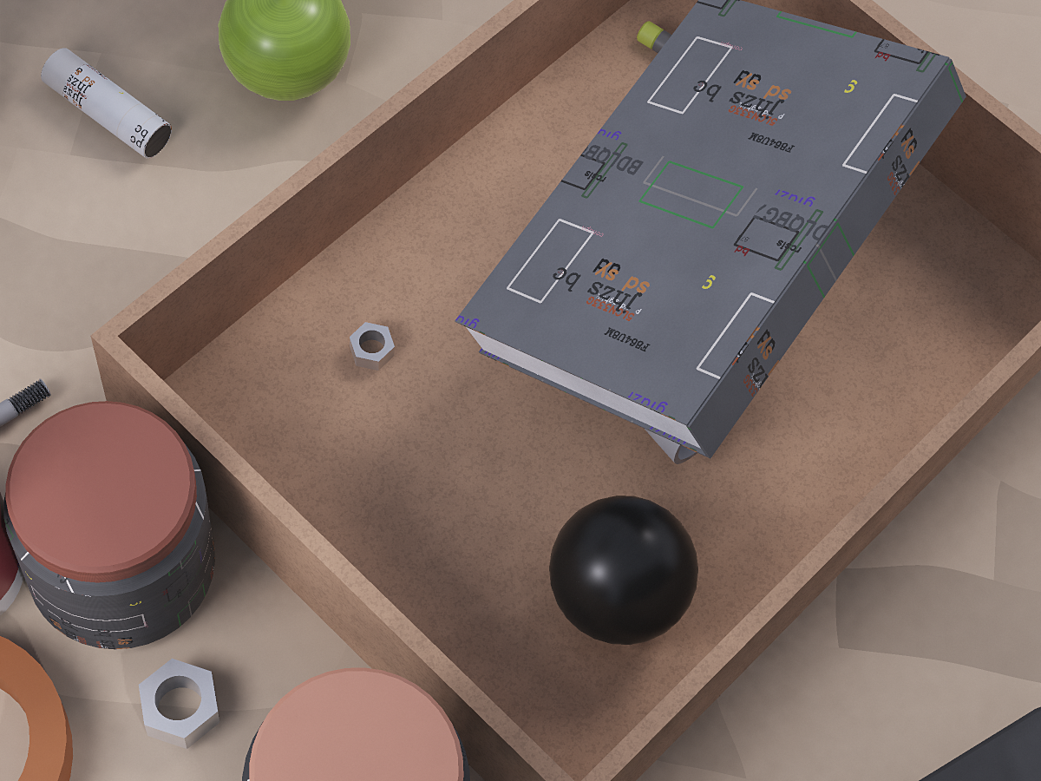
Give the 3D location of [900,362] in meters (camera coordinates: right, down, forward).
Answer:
(0.187, -0.014, 1.027)

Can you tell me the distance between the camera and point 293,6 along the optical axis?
1.023 metres

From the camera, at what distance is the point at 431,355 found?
101.0cm

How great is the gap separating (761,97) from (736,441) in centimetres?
16.8

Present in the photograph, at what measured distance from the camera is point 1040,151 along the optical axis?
1.001 meters

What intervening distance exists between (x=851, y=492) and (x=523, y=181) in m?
0.229

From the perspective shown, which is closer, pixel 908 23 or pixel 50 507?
pixel 50 507

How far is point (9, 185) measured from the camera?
103.7 centimetres

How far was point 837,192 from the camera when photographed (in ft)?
2.923

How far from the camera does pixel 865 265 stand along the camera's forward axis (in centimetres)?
105.0

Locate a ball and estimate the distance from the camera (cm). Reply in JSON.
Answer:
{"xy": [624, 570], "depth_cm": 90.0}

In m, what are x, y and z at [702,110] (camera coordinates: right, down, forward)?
(0.083, -0.128, 0.951)

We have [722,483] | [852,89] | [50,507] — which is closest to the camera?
[50,507]

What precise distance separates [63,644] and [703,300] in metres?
0.325

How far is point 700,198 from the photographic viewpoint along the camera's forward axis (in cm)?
92.2

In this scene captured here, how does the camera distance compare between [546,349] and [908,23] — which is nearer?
[546,349]

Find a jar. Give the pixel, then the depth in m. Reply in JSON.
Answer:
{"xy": [110, 524], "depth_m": 0.862}

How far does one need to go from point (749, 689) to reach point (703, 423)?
0.154m

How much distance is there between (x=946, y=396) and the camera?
1.021 meters
